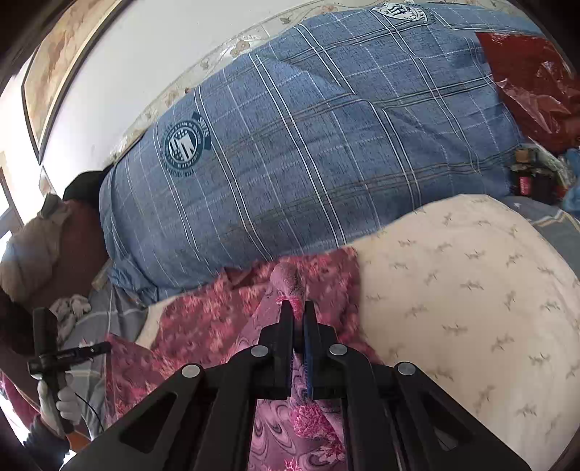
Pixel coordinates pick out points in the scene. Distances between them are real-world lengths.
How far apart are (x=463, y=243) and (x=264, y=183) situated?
339mm

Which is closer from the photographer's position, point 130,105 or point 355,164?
point 355,164

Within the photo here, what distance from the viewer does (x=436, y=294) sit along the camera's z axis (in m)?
0.20

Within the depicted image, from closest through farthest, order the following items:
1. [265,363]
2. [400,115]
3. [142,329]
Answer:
[265,363] < [400,115] < [142,329]

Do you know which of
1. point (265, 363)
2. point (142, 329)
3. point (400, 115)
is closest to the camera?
point (265, 363)

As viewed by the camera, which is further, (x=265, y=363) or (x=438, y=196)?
(x=438, y=196)

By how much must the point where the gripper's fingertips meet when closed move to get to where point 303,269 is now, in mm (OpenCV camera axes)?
(13, -3, 214)

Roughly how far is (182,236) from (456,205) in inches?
21.40

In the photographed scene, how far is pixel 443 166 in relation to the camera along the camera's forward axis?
295mm

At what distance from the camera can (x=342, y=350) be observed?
0.08 meters

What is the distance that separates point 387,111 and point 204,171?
366 mm

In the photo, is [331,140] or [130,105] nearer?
[331,140]

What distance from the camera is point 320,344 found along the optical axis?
0.08 m

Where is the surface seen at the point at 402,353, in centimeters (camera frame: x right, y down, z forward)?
(10.5, 10.2, 18.0)

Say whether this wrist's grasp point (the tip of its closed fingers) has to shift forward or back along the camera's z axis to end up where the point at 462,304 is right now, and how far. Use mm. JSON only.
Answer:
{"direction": "forward", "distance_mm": 48}

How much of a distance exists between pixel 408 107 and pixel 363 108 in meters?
0.08

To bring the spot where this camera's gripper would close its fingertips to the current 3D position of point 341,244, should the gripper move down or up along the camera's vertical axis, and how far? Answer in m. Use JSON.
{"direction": "up", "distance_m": 0.041}

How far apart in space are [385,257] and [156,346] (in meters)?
0.44

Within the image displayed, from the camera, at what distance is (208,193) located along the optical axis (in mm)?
432

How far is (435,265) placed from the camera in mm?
233

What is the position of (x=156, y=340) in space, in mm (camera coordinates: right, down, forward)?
(-281, 190, 363)

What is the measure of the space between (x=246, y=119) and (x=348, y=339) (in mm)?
396

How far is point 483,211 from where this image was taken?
0.754ft

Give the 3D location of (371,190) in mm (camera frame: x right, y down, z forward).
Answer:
(129, -96, 349)

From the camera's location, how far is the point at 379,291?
0.26 m

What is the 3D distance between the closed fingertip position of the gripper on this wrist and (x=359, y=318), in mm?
140

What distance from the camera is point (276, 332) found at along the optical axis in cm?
9.2
